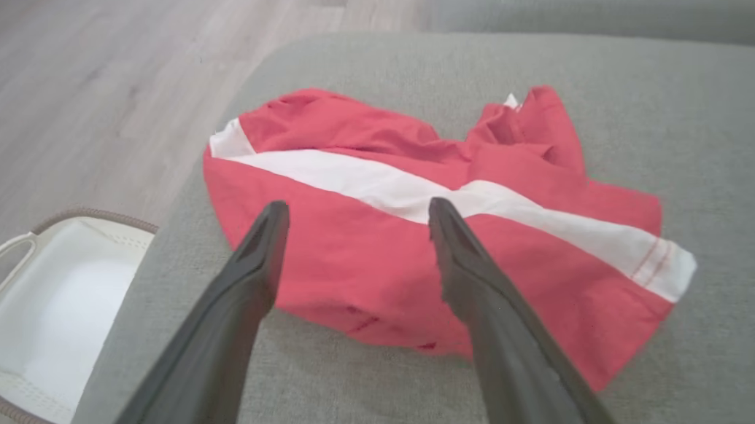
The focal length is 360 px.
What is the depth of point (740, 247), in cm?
18.2
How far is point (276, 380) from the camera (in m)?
0.17
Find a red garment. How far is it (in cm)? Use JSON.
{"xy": [342, 119], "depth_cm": 22.9}
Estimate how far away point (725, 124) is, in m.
0.24
